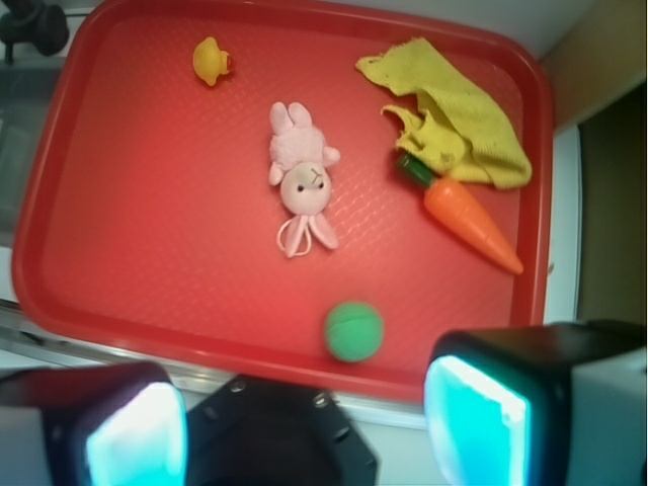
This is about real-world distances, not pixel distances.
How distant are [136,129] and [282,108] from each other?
13.4cm

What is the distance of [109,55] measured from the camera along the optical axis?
27.8 centimetres

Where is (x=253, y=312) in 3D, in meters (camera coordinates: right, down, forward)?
(-0.041, 0.049, 0.256)

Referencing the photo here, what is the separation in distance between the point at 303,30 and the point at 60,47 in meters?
0.234

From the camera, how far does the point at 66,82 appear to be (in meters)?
0.265

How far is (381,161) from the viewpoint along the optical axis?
265 millimetres

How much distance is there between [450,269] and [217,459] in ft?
0.701

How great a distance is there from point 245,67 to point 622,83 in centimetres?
27.7

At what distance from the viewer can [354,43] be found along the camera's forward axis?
0.908 ft

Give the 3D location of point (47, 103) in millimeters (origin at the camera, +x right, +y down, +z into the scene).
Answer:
(-242, -134, 287)

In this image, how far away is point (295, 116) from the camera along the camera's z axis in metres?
0.231

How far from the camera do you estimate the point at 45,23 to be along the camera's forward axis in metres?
0.276

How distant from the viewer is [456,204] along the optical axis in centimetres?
23.5

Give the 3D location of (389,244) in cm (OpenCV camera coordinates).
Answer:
(6.3, -0.3, 25.9)

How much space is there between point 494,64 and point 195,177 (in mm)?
267

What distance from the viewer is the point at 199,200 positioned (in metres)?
0.263

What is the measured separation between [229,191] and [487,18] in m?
0.249

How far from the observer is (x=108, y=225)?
262 millimetres
